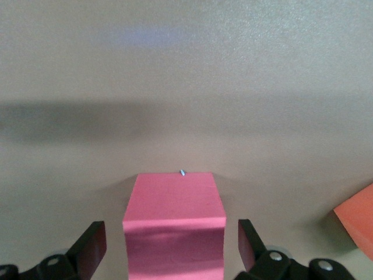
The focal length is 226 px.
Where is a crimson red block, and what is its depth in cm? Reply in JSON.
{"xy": [174, 219], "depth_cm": 12.2}
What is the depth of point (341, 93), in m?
0.169
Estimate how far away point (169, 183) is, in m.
0.164
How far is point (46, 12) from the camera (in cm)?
14.1
